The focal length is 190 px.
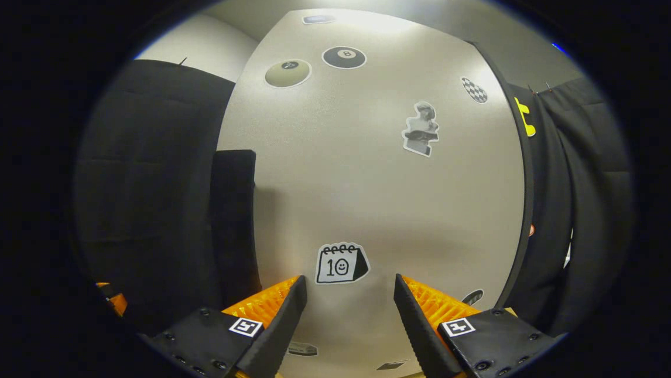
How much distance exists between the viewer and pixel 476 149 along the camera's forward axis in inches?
6.49

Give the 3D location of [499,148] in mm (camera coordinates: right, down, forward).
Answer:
(211, -66, 171)

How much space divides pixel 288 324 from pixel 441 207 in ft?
0.535

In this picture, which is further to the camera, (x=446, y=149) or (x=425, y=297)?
(x=446, y=149)

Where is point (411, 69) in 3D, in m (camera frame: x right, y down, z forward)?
(0.087, -0.168, 0.171)

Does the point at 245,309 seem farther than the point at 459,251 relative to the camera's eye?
No

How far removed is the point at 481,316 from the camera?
1.94 inches

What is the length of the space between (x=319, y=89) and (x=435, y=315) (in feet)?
0.702

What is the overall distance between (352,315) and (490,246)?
180 millimetres

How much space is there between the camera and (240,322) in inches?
2.32

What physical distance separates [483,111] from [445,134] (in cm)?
10.9

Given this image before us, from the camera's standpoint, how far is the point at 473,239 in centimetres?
15.3

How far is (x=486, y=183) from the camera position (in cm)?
16.2

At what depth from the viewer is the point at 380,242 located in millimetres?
144

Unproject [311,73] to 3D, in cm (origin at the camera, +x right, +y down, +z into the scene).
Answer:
(-2.7, -13.2, 15.5)

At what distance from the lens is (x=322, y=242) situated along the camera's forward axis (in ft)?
0.459

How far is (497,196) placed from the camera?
0.531 ft

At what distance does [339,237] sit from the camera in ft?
0.465

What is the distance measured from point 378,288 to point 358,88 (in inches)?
8.31

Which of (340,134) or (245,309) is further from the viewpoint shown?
(340,134)

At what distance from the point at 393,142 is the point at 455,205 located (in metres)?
0.091
